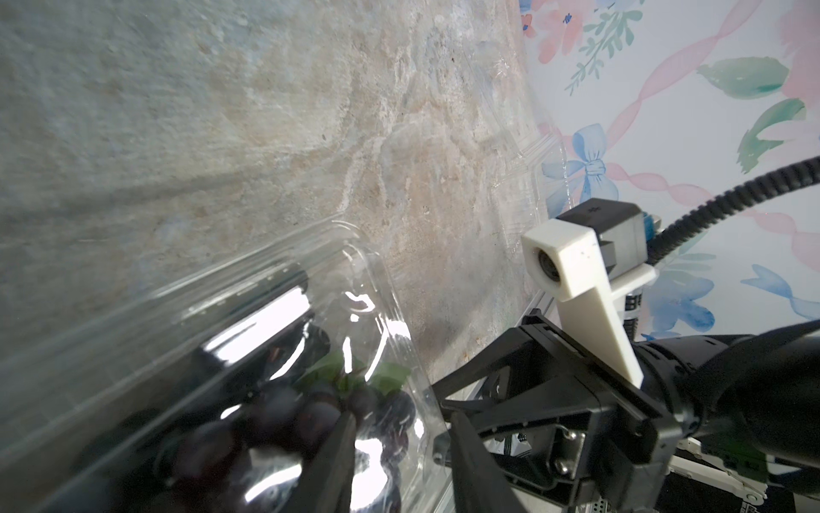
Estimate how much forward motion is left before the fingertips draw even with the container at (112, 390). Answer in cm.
1.2 centimetres

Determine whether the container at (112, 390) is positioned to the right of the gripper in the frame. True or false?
false

